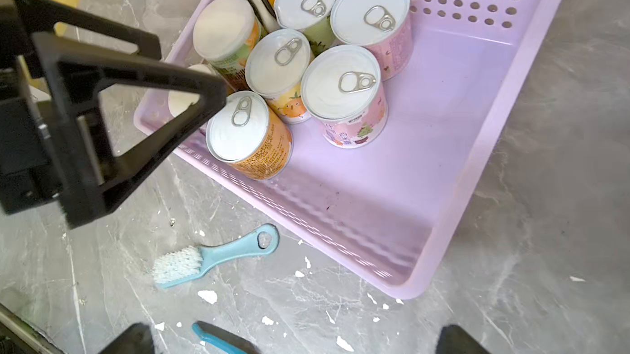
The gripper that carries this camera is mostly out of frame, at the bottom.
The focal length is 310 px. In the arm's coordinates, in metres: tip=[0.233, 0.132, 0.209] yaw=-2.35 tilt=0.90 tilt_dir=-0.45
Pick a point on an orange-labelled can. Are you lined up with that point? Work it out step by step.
Orange-labelled can: pixel (249, 134)
Where the gripper would land if lowered straight down: (376, 312)
Offset right in the image ~ -0.100 m
Offset up in the image ~ 0.153 m
Image right, in the arm's axes = (cos(yaw), sin(yaw)) = (cos(-2.35), sin(-2.35)) = (-0.703, -0.711)
Image up, in the arm's axes = (-sin(yaw), cos(yaw)) = (0.711, -0.703)
Move = offset right * image right + offset up * image up = -0.100 * (-0.703, -0.711) + 0.153 * (0.711, -0.703) = (0.179, -0.036) m
Target = tip + move = (0.233, 0.132) + (0.179, -0.036) = (0.412, 0.096) m
Distance to move = sqrt(0.179**2 + (-0.036)**2) = 0.183 m
Lined up (within 0.02 m)? 0.183 >= 0.02, so no
